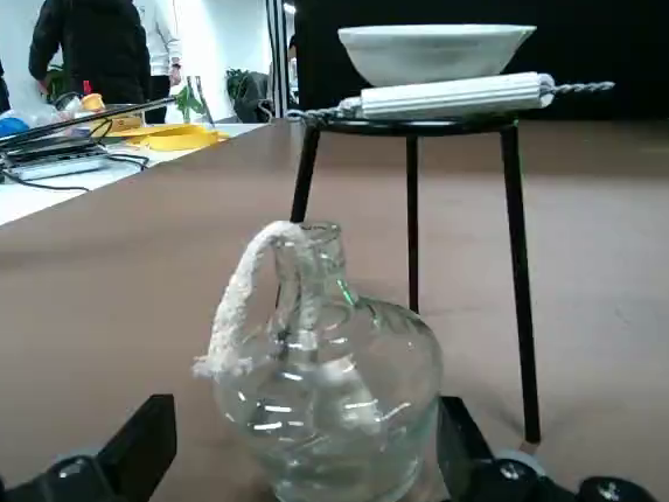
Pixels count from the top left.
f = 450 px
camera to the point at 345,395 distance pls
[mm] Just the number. 136
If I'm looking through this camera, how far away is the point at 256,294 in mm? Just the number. 309
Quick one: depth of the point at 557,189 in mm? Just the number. 556
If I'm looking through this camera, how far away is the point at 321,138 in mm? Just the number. 1006
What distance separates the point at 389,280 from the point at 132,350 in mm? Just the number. 173
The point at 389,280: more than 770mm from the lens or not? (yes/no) No.
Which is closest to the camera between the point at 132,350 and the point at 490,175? point at 132,350
